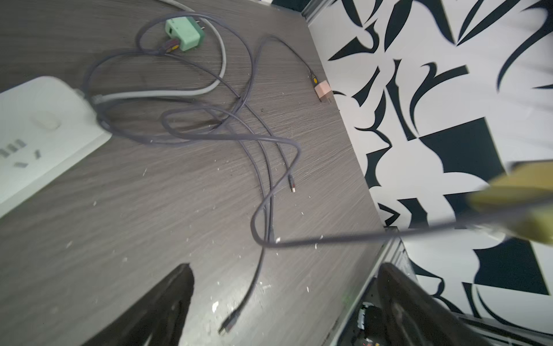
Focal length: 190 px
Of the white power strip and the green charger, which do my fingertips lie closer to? the white power strip
